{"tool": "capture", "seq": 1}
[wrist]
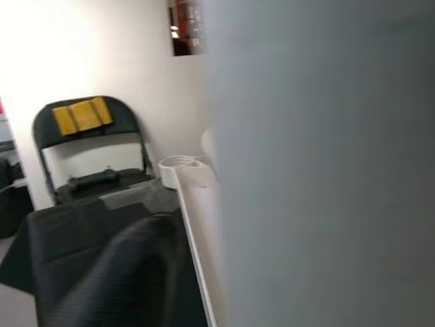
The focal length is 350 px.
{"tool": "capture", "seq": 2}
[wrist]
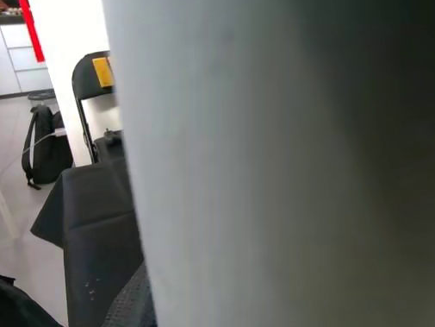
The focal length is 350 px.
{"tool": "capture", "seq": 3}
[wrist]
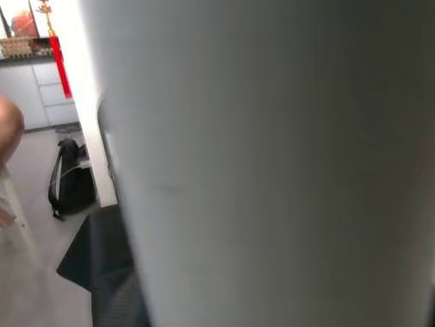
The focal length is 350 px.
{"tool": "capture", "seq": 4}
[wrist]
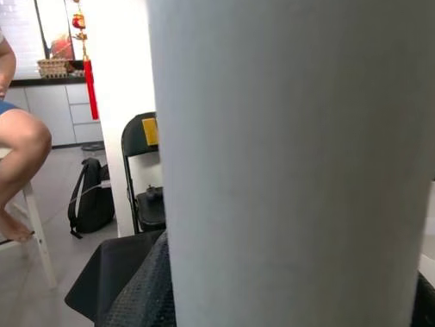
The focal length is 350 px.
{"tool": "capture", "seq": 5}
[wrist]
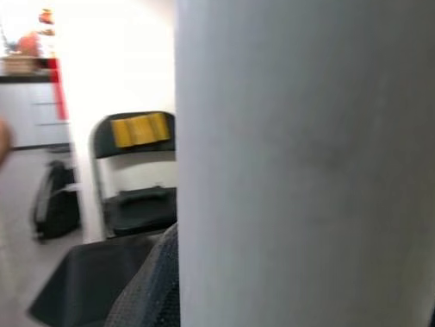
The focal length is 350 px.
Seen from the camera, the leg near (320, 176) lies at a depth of 5.3 cm.
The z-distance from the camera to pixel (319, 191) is 5.3 cm.
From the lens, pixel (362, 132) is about 5.1 cm away.
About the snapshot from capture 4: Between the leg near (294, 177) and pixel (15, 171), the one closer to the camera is the leg near (294, 177).
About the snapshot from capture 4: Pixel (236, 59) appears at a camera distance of 5.4 cm.
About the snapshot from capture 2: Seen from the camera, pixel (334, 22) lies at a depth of 4.8 cm.
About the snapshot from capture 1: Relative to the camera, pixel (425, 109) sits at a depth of 8.2 cm.
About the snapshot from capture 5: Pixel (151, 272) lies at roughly 6.4 cm from the camera.
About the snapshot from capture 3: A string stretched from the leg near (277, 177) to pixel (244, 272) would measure 1.7 cm.
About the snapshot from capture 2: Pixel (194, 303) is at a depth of 6.2 cm.
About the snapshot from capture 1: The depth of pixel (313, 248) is 8.6 cm.
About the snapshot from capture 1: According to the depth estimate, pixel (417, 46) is 8.0 cm from the camera.
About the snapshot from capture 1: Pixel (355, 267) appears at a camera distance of 8.2 cm.
